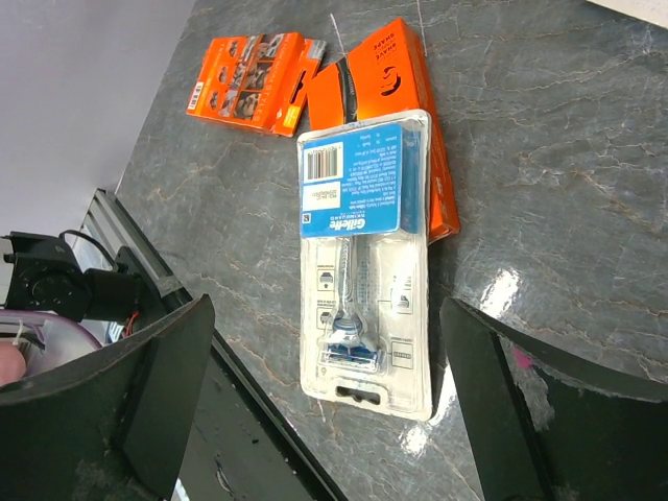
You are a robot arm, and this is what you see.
(1) If a tag for the gripper must sit beside it facing away from the orange Gillette pack @ x=254, y=78, should it go on the gripper's left or right side?
Solution: right
(2) If the column index for the blister pack @ x=362, y=169 were accidentally copied from the orange Gillette pack @ x=254, y=78, would it be too large or too small, with columns numbered left to right?
Solution: too small
(3) Reading the image line by line, starting at the top like a page of text, which of the orange Gillette pack @ x=254, y=78 or the blister pack @ x=362, y=169 comes earlier?
Solution: the orange Gillette pack
